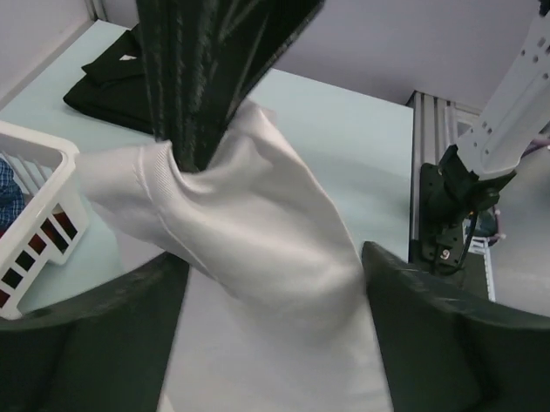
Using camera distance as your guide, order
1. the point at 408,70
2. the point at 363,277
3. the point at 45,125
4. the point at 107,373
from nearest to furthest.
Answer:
the point at 107,373, the point at 363,277, the point at 45,125, the point at 408,70

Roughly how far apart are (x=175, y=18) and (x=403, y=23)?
0.688 metres

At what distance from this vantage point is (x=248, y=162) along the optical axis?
11.7 centimetres

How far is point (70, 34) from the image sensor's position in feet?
2.322

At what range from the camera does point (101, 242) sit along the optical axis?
468 millimetres

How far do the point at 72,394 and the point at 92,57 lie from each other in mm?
761

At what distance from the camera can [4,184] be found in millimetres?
395

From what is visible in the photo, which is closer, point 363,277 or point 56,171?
point 363,277

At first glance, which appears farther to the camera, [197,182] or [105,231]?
[105,231]

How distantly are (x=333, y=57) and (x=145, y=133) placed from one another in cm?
42.2

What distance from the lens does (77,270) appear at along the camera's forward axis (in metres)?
0.443

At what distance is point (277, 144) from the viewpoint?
0.380 feet

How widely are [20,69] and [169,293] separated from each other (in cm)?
71.3

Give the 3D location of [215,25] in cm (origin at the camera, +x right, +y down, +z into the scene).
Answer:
(-1.5, -4.5, 8.6)

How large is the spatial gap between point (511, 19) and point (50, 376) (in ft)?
2.592

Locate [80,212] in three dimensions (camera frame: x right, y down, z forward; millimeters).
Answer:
(-247, 9, 432)

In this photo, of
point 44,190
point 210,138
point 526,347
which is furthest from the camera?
point 44,190

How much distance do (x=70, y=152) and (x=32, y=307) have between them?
19.9cm

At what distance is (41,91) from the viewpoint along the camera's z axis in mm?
606

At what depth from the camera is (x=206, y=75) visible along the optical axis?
0.090 m

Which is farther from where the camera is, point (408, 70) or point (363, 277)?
point (408, 70)

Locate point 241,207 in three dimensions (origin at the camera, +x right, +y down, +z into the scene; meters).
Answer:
(-0.012, 0.001, 0.121)

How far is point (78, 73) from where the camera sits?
64.3 cm
